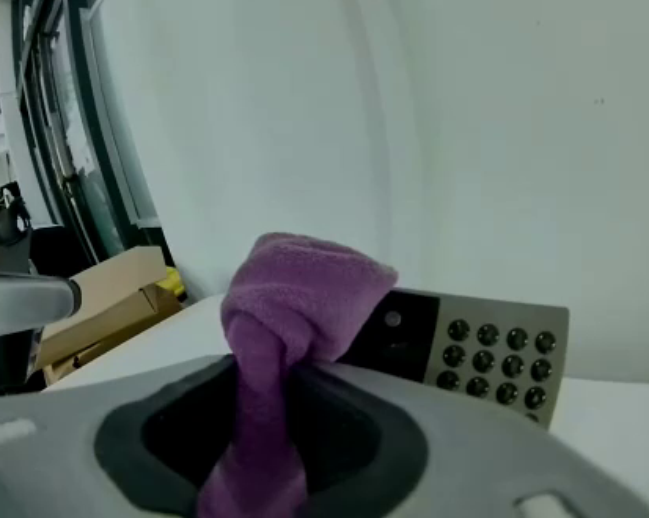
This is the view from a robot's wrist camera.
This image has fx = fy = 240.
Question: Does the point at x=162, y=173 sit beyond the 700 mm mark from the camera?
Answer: No.

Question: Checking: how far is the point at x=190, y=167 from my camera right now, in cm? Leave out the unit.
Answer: 26.9

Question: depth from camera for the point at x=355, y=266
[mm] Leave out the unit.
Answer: 106

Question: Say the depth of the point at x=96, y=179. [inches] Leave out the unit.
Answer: 37.6

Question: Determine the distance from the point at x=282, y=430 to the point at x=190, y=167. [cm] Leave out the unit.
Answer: 31.1

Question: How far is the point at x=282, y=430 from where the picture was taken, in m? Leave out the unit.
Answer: 0.094

